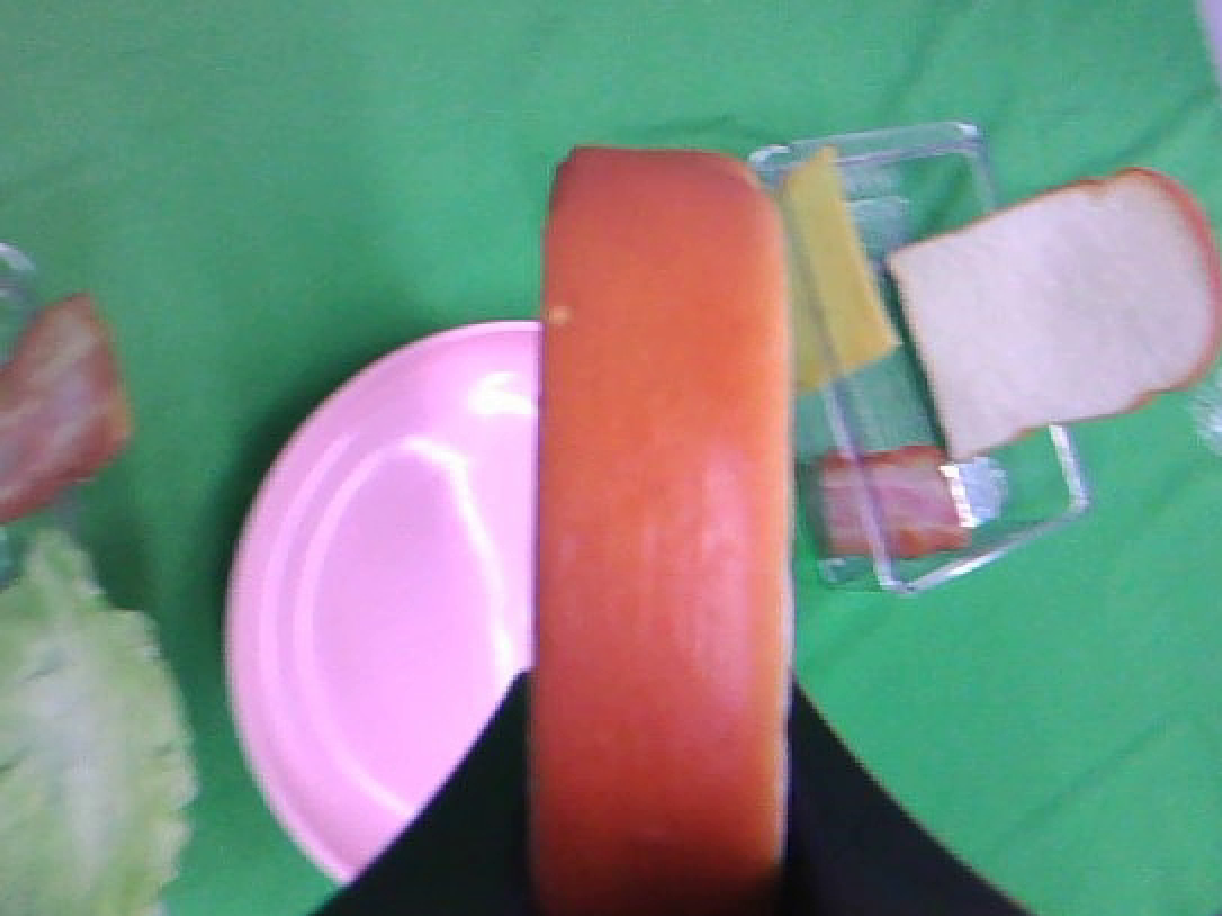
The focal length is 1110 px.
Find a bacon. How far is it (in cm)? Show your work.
Location: (910, 494)
Edge pixels: (887, 450), (897, 558)
Span in pixels = √((897 − 887)² + (558 − 450)²) = 108 px
Actual span ≈ 4.4 cm
Distance from the camera = focal length × actual span / span in pixels = 1110 × 4.4 / 108 = 45.2 cm
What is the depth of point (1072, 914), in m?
0.537
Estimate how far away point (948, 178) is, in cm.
58.4
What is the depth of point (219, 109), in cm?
39.1
